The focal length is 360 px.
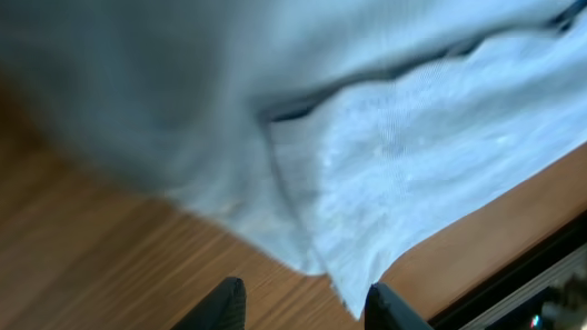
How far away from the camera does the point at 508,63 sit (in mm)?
131

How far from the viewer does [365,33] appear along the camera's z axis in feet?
0.329

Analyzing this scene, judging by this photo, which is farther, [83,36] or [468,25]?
[468,25]

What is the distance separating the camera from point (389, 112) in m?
0.124

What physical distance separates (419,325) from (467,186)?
0.133m

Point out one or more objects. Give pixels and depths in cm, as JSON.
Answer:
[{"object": "bare wooden table", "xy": [62, 278], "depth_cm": 11.9}, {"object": "light-blue shirt", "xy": [429, 133], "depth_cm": 14.0}]

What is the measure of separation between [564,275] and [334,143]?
1.003 feet

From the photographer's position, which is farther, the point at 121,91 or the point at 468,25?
the point at 468,25

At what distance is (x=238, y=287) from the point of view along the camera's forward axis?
0.088m

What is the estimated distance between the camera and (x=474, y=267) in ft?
0.887

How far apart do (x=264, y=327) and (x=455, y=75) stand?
16.1 centimetres

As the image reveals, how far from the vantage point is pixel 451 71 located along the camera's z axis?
0.123 m

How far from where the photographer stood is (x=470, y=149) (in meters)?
0.158

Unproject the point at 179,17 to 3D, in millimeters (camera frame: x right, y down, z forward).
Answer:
(-25, -32, 80)

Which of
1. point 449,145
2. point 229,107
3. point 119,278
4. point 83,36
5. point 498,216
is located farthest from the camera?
point 498,216

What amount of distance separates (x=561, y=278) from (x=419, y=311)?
135mm

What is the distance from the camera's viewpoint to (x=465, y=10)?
10.8 cm

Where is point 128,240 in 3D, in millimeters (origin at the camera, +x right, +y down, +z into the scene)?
(-53, 25, 119)
